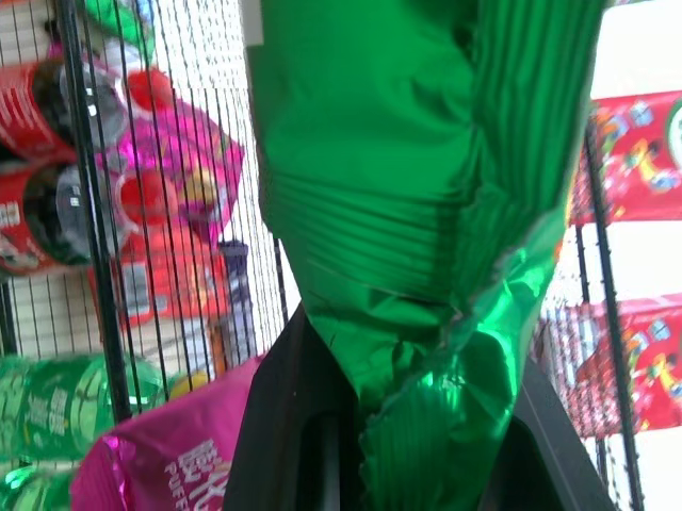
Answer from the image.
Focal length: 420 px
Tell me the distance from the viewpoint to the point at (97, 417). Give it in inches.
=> about 8.8 in
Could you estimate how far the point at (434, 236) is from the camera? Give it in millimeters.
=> about 56 mm
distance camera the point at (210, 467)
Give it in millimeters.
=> about 103 mm
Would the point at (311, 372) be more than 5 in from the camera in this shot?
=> no
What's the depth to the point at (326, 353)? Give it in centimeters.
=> about 6.5 cm
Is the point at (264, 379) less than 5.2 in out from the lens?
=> yes
